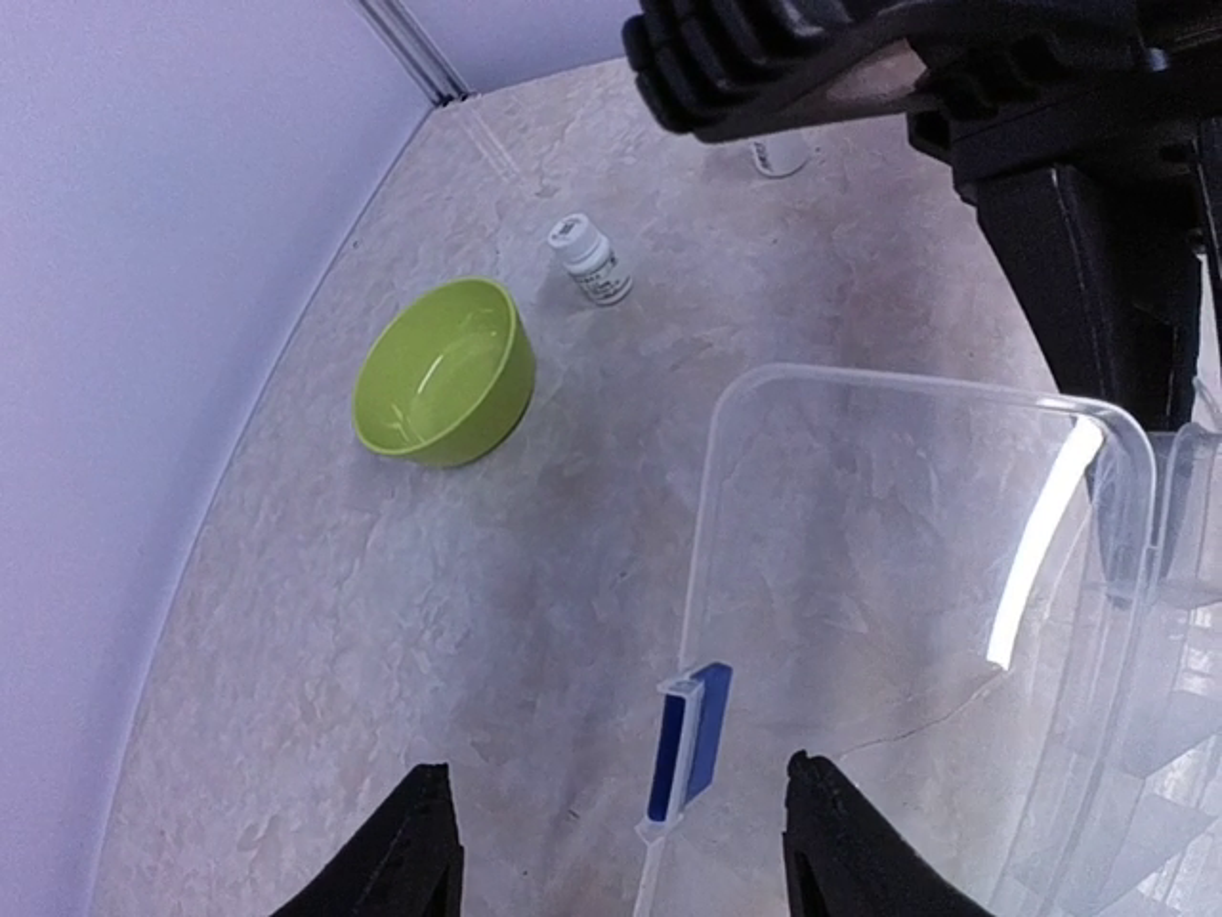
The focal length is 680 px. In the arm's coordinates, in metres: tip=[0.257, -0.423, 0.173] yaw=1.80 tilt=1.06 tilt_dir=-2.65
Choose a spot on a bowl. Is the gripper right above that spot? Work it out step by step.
Bowl: pixel (449, 373)
Spot straight below the gripper: (809, 801)
Gap right in the image ≈ -0.173 m
Gap up in the image ≈ 0.244 m
Image right, in the arm's axes = (cos(yaw), sin(yaw)) = (cos(1.80), sin(1.80)) = (-0.227, 0.974)
Image up, in the arm's axes = (-sin(yaw), cos(yaw)) = (-0.974, -0.227)
Move = gap right × image right + gap up × image up = -0.173 × (-0.227, 0.974) + 0.244 × (-0.974, -0.227) = (-0.198, -0.224) m
New position = tip + move = (0.257, -0.423) + (-0.198, -0.224) = (0.059, -0.647) m
Length of the move = √((-0.198)² + (-0.224)²) = 0.299 m
Lined up (within 0.02 m)? 0.299 ≥ 0.02, so no
